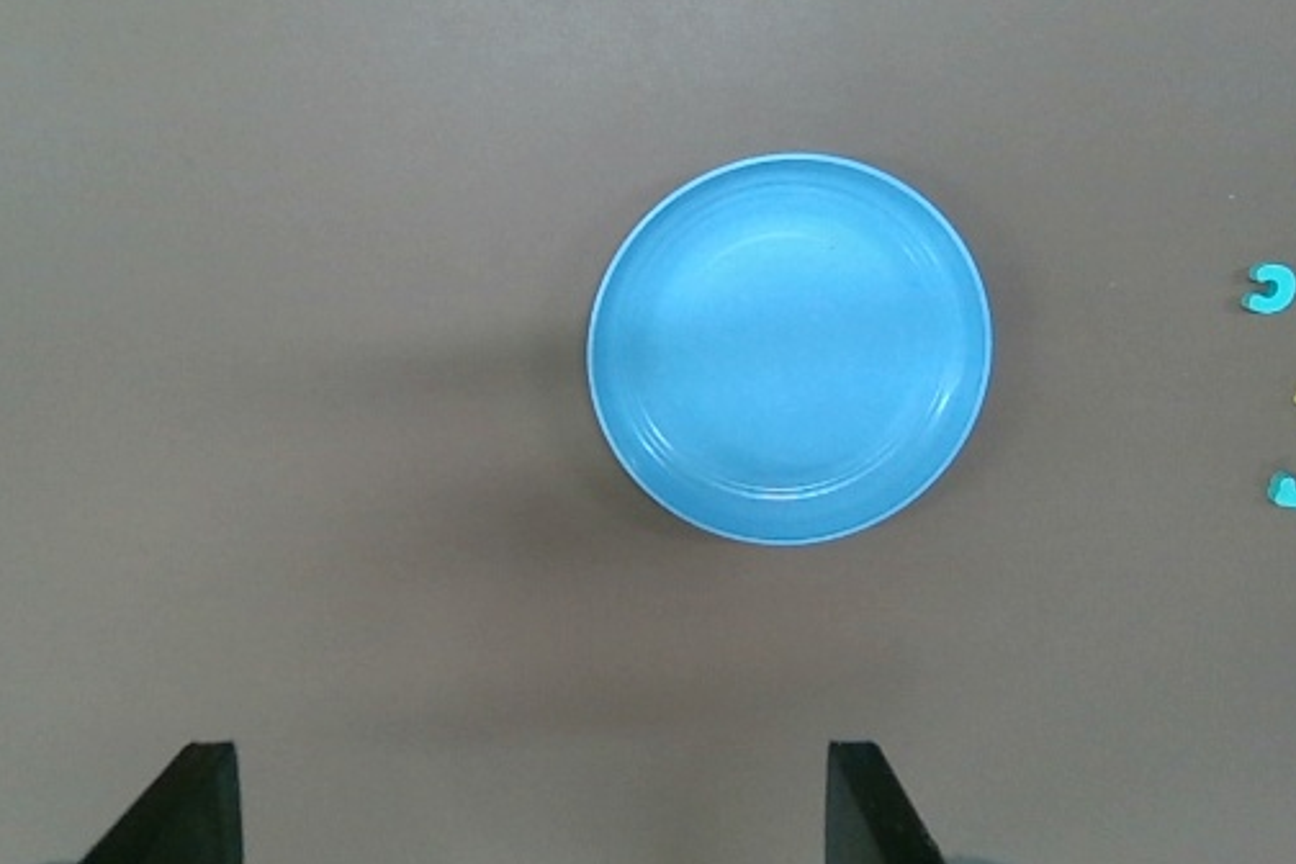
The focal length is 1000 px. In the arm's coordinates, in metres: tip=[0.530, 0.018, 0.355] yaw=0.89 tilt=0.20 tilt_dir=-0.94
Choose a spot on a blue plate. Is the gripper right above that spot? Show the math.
Blue plate: pixel (788, 348)
Going straight down, the gripper lands at: (613, 317)
Gap right in the picture ≈ 0.088 m
Gap up in the picture ≈ -0.020 m
Picture right, in the arm's axes = (cos(yaw), sin(yaw)) = (cos(0.89), sin(0.89)) = (0.629, 0.777)
Picture up, in the arm's axes = (-sin(yaw), cos(yaw)) = (-0.777, 0.629)
Move = gap right · picture right + gap up · picture up = 0.088 · (0.629, 0.777) + (-0.020) · (-0.777, 0.629) = (0.071, 0.056) m
Target = tip + move = (0.530, 0.018) + (0.071, 0.056) = (0.601, 0.074) m
Distance to move = √(0.071² + 0.056²) = 0.090 m
Lined up (within 0.02 m)? 0.090 ≥ 0.02, so no
